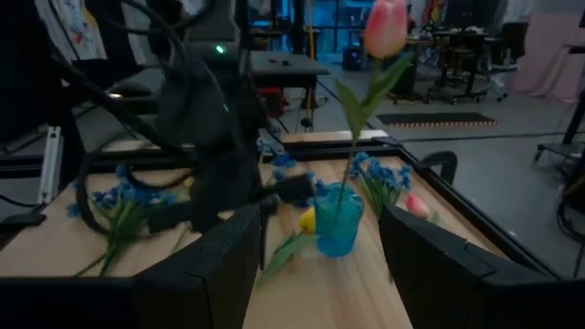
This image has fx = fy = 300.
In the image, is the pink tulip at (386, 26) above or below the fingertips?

Above

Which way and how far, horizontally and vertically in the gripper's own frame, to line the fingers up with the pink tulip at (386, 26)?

Right by 5.8 cm, up by 7.5 cm

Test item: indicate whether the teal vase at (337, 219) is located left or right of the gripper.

Right

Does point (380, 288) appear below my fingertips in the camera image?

Yes

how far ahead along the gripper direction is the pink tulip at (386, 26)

15.1 cm

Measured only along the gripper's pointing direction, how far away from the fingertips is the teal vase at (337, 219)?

24.9 cm

